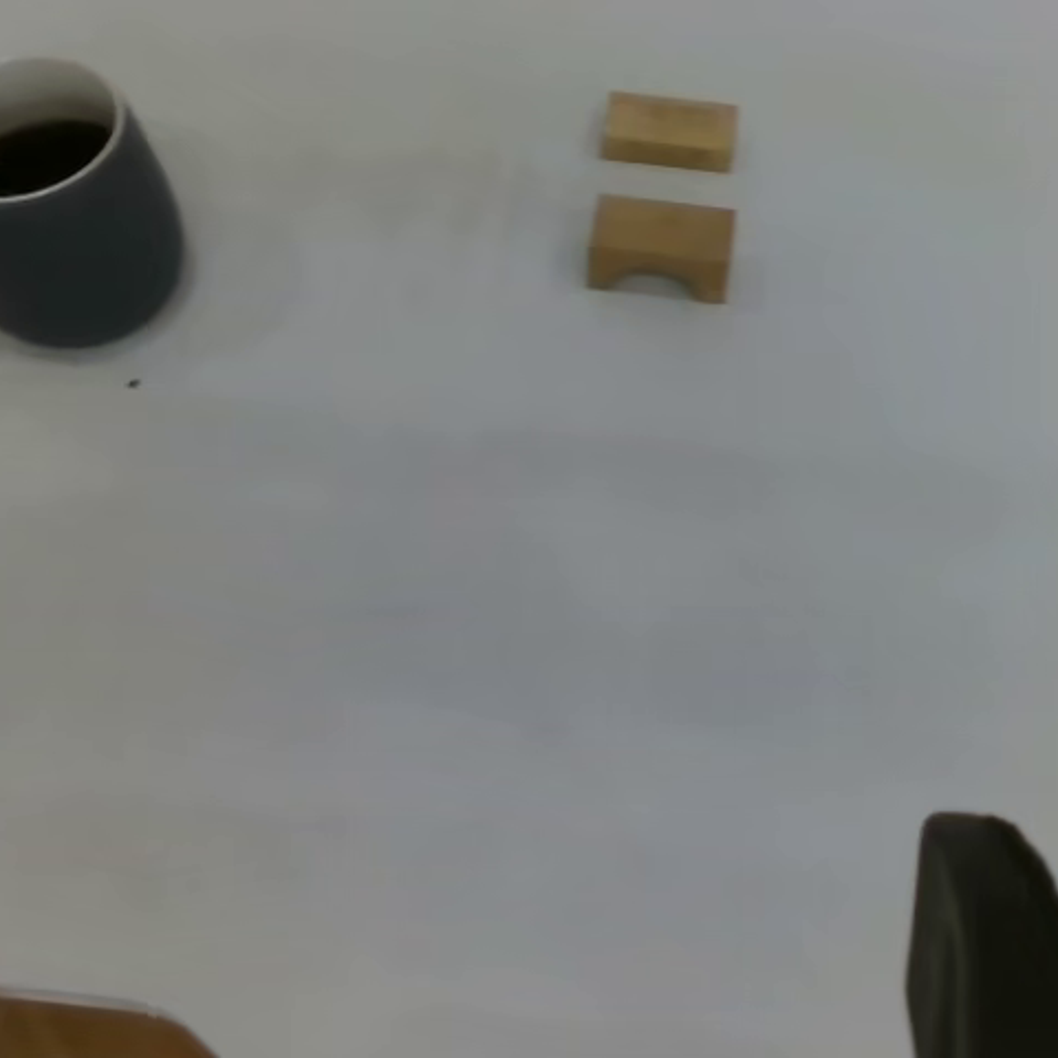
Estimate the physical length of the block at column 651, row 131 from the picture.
~60 mm
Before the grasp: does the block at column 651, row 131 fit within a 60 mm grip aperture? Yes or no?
Yes
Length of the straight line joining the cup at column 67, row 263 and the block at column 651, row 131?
~265 mm
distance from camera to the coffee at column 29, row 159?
~552 mm
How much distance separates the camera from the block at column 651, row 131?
~621 mm
